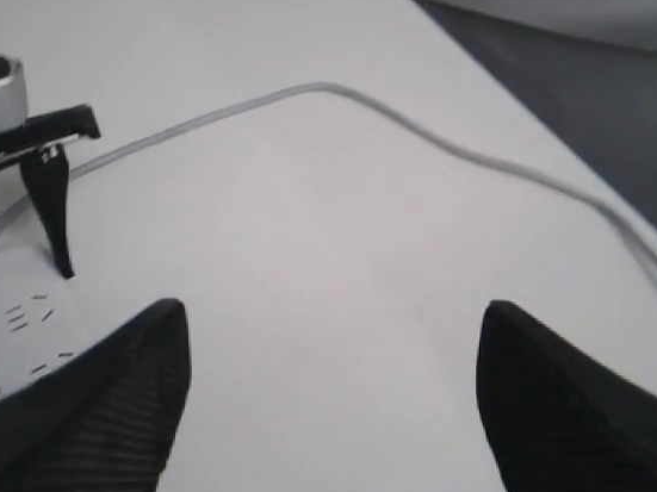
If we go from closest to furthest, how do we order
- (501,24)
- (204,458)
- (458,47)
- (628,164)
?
(204,458) → (458,47) → (628,164) → (501,24)

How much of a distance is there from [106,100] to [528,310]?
377mm

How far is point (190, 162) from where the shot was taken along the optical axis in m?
0.463

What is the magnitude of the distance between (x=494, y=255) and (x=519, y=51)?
0.533 m

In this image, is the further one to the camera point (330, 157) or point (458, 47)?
point (458, 47)

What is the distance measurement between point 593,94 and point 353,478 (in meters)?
0.649

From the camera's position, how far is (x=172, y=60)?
1.758 ft

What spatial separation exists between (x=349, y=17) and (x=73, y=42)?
276 mm

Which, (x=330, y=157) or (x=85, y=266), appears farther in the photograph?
(x=330, y=157)

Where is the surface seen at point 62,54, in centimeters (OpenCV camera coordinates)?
(-23.9, -17.3, 52.1)

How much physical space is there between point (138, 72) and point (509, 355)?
50.0 centimetres

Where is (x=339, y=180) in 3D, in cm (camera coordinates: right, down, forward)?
(0.9, -5.3, 47.4)

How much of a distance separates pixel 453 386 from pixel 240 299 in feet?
0.490

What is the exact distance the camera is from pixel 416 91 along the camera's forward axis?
55.5 centimetres

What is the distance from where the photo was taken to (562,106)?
83.6 centimetres

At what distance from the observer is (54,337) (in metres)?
0.335

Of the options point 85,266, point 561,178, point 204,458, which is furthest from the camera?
point 561,178

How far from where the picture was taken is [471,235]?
18.04 inches

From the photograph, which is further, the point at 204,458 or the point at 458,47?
the point at 458,47

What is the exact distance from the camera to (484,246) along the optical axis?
454 mm

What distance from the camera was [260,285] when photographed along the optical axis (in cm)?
40.5

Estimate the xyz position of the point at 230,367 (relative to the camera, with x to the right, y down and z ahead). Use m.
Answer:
(-0.060, 0.075, 0.369)

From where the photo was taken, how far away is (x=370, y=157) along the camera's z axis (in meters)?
0.495
